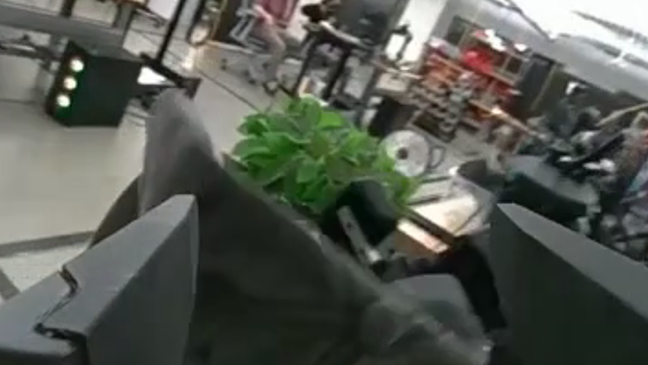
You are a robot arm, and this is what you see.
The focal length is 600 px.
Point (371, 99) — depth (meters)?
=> Its depth is about 4.92 meters.
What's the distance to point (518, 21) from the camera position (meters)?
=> About 4.75 meters from the camera.
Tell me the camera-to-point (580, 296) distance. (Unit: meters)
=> Roughly 0.08 meters.
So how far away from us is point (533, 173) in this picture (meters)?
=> Looks like 0.42 meters.
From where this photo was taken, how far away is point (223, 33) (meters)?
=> It's 4.98 meters away.
